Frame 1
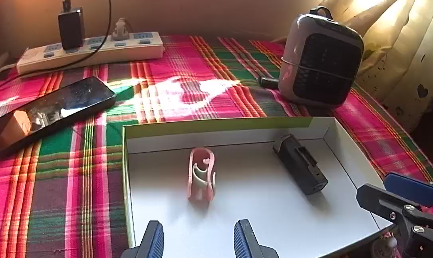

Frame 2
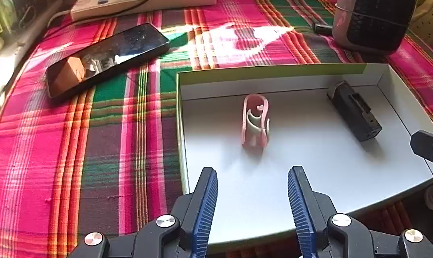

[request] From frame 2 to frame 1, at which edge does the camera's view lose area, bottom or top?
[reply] bottom
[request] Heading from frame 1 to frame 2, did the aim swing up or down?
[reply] down
